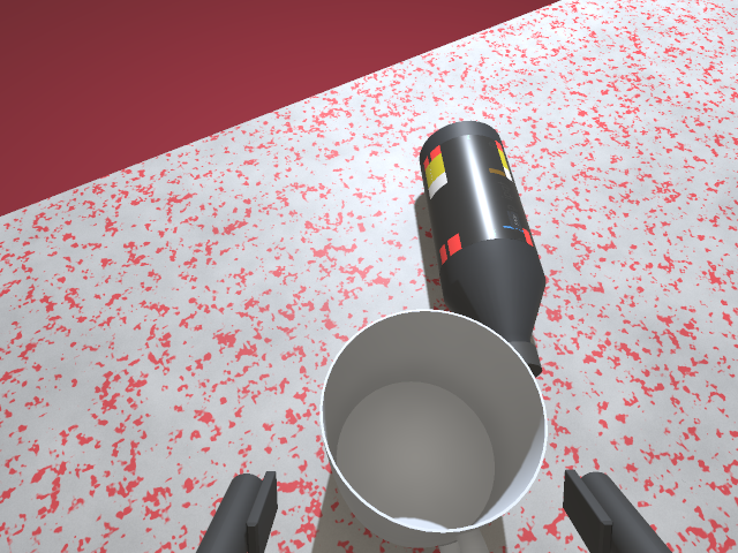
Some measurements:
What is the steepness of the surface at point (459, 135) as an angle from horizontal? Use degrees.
15
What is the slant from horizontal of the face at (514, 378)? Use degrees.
89
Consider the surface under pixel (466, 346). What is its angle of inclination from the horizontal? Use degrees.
89
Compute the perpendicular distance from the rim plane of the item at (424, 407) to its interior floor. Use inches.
3.1
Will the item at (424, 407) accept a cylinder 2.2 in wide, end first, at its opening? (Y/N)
Y.
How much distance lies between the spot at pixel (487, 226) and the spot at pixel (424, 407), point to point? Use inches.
4.4
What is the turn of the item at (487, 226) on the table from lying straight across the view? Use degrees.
86
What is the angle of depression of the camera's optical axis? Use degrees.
56
